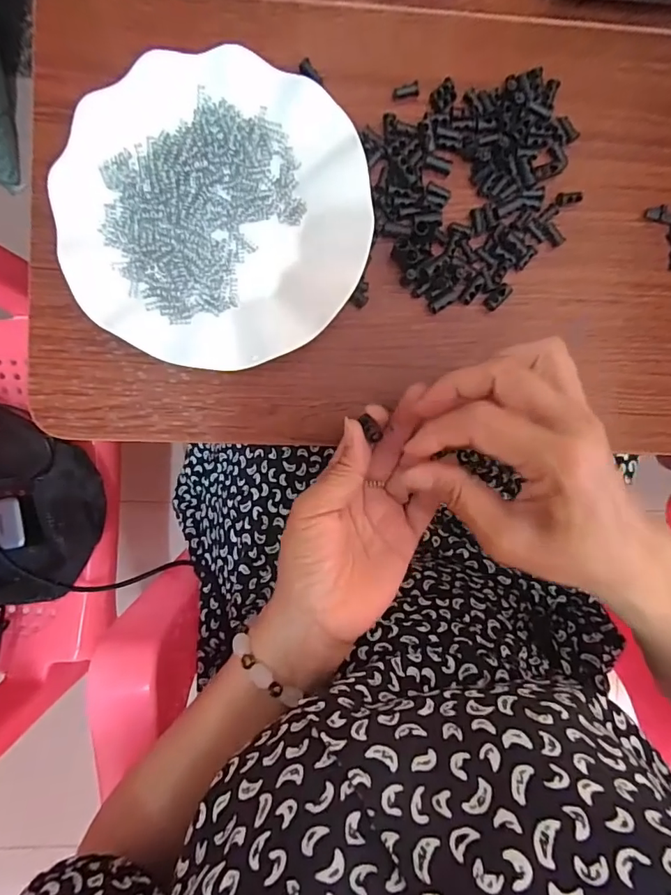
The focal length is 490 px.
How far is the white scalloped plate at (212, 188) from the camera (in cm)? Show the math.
Endpoints: (49, 202), (373, 204)
Actual size ≈ 20.2 cm
Size in the image = √((373 - 49)² + (204 - 202)²) = 324 px
Distance from the camera = focal length · actual size / size in the image = 490 · 20.2 / 324 = 30.5 cm
